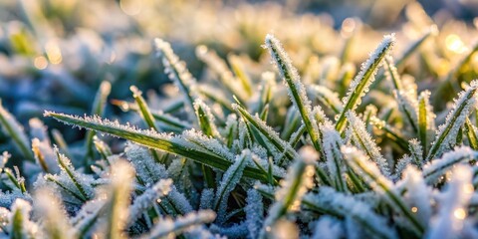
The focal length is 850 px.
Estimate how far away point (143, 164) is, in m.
0.263
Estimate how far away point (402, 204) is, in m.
0.221
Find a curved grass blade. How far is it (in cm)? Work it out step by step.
Location: (156, 141)
Edges: (47, 112), (266, 175)
Size in the image = sqrt((266 - 47)**2 + (175 - 112)**2) = 228 px
Real size ~ 6.8 cm
Depth = focal length * real size / size in the image = 850 * 6.8 / 228 = 25.4 cm
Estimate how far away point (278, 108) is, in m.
0.331
